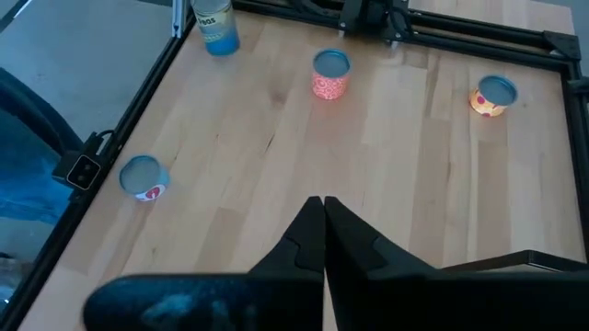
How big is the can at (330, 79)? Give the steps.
Actual span ~ 8.4 cm
Edge pixels: (329, 99), (332, 49)
Span in the image = sqrt((332 - 329)**2 + (99 - 49)**2) = 50 px
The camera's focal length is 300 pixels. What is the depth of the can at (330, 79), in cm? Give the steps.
Depth = focal length * actual span / span in the image = 300 * 8.4 / 50 = 50.4 cm
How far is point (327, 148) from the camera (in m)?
0.489
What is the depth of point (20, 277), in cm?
89.2
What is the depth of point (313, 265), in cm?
6.1
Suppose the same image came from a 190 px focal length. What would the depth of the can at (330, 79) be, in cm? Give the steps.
Depth = focal length * actual span / span in the image = 190 * 8.4 / 50 = 31.9 cm
